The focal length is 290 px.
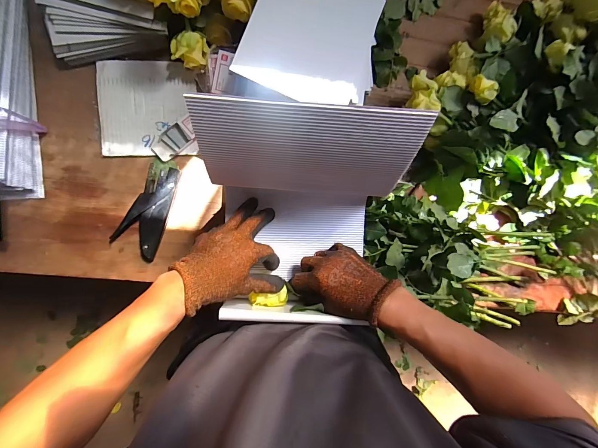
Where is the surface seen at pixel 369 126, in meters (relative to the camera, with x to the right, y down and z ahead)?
(0.069, -0.095, 0.287)

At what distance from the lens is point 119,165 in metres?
0.492

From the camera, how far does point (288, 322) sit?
1.246ft

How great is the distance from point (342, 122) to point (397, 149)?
60 millimetres

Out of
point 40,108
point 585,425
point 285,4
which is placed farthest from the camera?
point 40,108

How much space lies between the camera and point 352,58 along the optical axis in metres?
0.415

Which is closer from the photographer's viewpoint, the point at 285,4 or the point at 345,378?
the point at 345,378

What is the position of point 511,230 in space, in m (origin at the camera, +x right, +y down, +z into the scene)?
(0.419, 0.012, 0.577)

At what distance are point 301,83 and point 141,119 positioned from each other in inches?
11.24

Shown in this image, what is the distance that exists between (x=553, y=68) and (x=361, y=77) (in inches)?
13.69

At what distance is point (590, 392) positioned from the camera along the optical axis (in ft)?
5.357

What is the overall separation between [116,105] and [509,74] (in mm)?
650

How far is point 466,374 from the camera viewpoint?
31.2cm

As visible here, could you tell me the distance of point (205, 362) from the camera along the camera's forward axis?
0.307 m

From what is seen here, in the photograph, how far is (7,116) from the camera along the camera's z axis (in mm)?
416

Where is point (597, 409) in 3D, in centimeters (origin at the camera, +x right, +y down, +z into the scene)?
(169.3, 105.3, 166.2)

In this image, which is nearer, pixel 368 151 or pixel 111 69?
pixel 368 151

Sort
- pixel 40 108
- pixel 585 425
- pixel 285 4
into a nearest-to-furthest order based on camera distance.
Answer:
pixel 585 425
pixel 285 4
pixel 40 108

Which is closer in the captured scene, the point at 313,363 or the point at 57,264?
the point at 313,363

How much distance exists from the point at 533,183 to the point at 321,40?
442 mm

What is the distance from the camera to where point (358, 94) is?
42.0 centimetres

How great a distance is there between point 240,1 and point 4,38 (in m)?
0.333

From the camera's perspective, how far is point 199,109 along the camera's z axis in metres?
0.253
